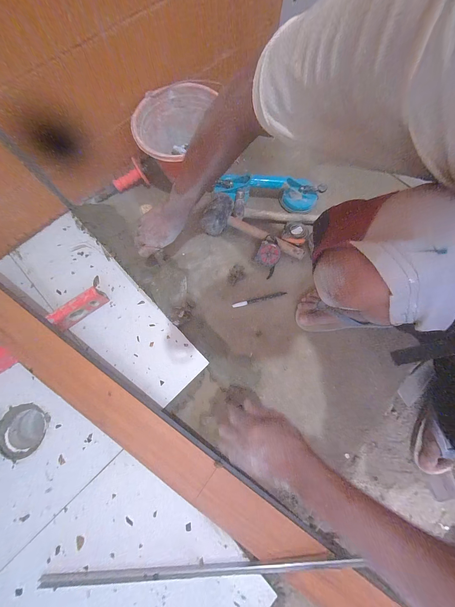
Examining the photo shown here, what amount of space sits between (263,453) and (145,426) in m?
0.284

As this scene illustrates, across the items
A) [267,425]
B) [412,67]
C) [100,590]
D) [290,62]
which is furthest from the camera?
[100,590]

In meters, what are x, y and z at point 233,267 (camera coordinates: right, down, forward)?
(0.017, -0.100, 0.612)

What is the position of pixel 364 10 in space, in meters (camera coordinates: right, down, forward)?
(0.093, -0.198, 0.147)

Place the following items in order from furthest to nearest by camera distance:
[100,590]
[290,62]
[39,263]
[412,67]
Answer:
1. [39,263]
2. [100,590]
3. [290,62]
4. [412,67]

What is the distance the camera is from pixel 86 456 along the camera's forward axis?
47.3cm

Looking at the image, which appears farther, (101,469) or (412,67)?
(101,469)

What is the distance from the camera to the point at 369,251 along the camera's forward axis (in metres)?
0.175

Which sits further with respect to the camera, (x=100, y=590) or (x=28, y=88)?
(x=28, y=88)

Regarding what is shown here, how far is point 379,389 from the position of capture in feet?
1.825

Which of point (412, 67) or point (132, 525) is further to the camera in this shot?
point (132, 525)

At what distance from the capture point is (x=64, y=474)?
0.464 metres

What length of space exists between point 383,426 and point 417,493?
0.154 meters

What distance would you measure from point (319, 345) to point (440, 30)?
52.8 centimetres

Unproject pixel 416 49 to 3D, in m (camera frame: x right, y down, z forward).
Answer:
(0.121, -0.162, 0.139)

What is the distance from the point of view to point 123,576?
41.6 centimetres

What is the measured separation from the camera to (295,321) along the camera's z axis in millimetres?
578

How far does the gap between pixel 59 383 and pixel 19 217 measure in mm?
469

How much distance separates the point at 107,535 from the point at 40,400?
0.313 metres

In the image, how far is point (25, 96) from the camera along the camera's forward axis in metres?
0.463

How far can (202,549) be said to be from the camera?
16.96 inches

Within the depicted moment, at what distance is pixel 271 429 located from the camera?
30.3 centimetres

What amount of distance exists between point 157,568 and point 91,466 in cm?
23.0
